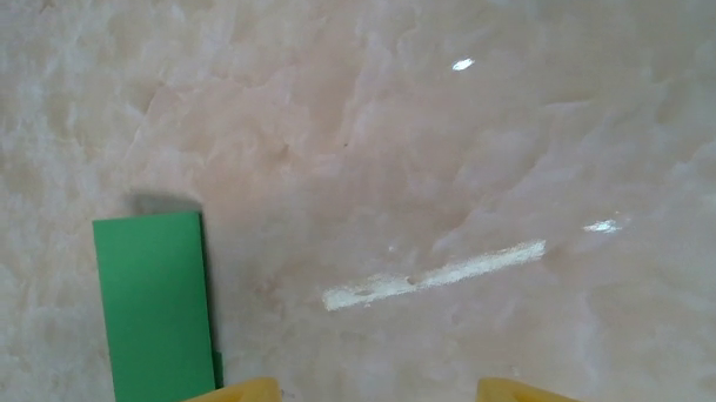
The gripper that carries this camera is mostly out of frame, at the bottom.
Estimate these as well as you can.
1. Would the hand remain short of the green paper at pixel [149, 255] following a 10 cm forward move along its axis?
Yes.
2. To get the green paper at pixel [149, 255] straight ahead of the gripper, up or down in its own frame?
Down.
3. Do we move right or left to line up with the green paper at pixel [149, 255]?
Left.
